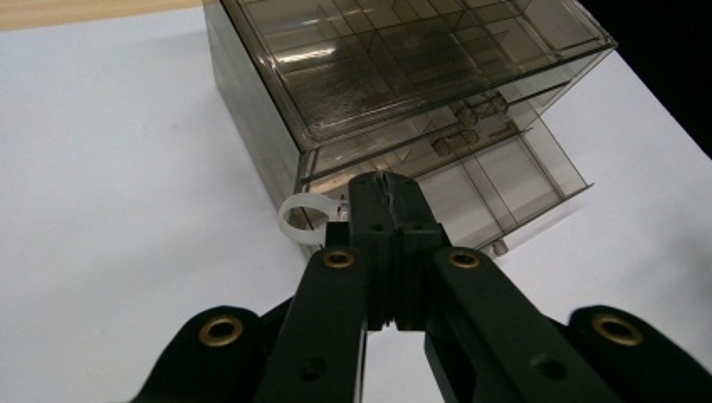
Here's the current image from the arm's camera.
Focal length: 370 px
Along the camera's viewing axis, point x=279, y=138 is 0.17 meters out.
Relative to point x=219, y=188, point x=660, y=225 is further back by 0.08 meters.
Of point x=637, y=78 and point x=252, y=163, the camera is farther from point x=637, y=78.
